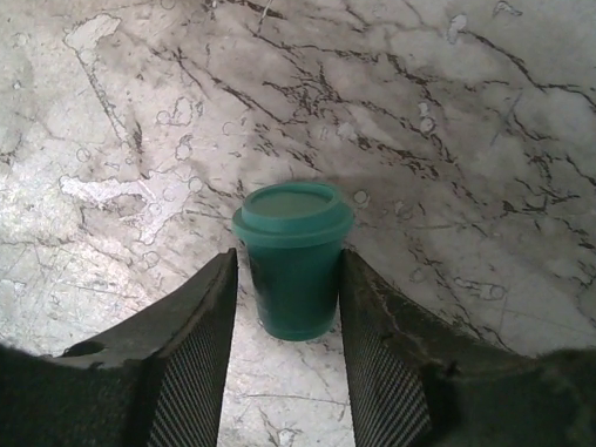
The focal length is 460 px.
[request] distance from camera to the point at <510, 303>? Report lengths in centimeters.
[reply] about 16.4 cm
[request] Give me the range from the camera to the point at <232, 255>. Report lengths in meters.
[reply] about 0.139 m
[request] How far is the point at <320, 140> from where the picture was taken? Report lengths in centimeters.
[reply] about 15.4 cm
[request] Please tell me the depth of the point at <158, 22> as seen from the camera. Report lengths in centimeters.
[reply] about 14.8 cm
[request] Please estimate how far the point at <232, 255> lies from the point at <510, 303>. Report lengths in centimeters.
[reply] about 10.0 cm
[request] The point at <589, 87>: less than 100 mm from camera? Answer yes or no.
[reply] no
